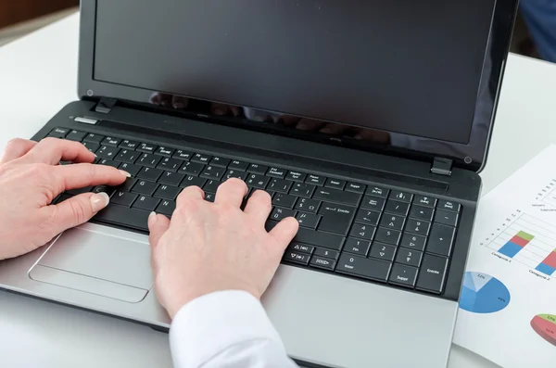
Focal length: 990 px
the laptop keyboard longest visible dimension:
0.314m
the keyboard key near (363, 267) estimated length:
0.036m
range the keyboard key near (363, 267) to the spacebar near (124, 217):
0.185m
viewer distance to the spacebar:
0.743m
